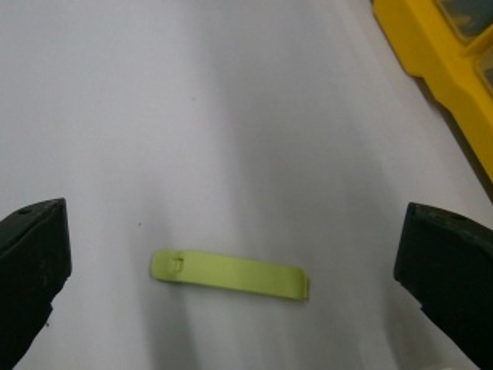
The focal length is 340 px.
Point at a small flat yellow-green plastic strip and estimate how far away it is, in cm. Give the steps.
Location: (230, 276)
Edge pixels: (151, 261), (308, 284)
Size in the image = sqrt((308 - 151)^2 + (284 - 261)^2) = 159 px
True size ≈ 6.8 cm
Distance = focal length * true size / size in the image = 340 * 6.8 / 159 = 14.5 cm
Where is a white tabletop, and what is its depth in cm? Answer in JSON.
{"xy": [105, 116], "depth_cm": 17.2}
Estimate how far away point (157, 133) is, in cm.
17.1
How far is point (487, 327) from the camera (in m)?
0.07
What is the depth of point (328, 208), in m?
0.16
